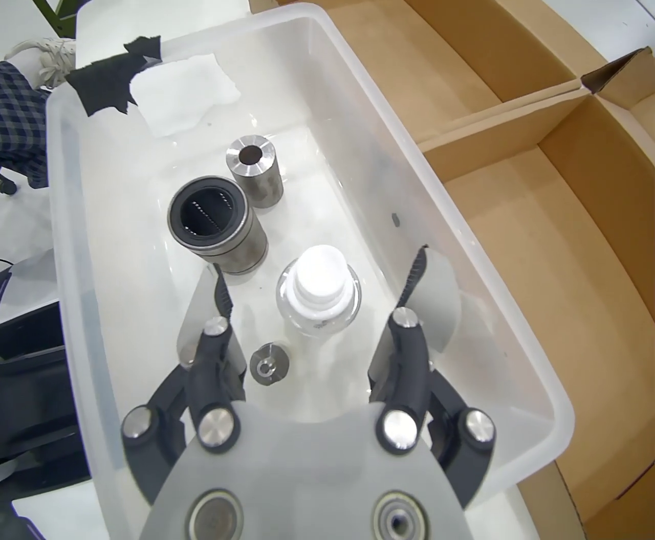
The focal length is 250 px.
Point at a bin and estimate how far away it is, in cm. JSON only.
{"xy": [357, 62], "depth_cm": 14.6}
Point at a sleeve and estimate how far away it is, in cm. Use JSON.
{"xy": [255, 172], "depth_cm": 18.1}
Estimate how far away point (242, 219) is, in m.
0.149
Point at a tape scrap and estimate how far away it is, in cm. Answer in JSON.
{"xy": [110, 82], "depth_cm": 15.4}
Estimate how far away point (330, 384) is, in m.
0.190
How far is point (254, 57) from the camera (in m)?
0.178
